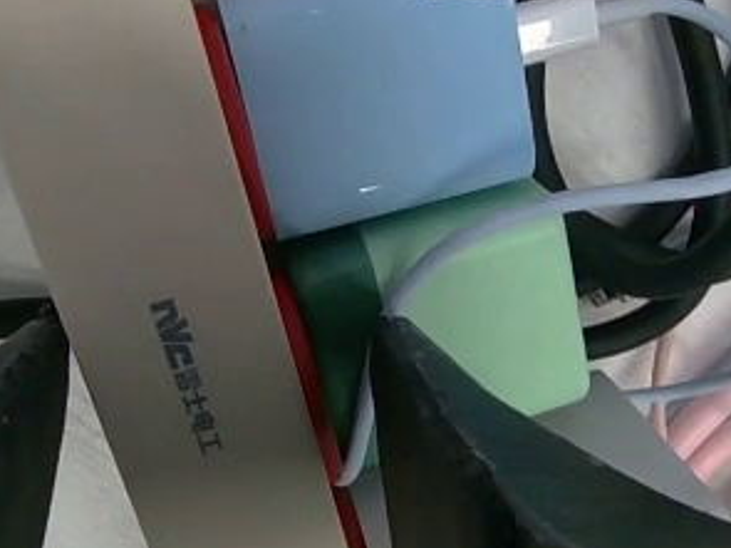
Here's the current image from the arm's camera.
- The surface at (442, 308) is how far from the camera?
- 15.5 cm.
- depth check: the surface at (291, 383) vs the surface at (588, 333), which is farther
- The surface at (588, 333).
- I'd like the distance from the camera to the surface at (320, 459).
- 14.2 cm.
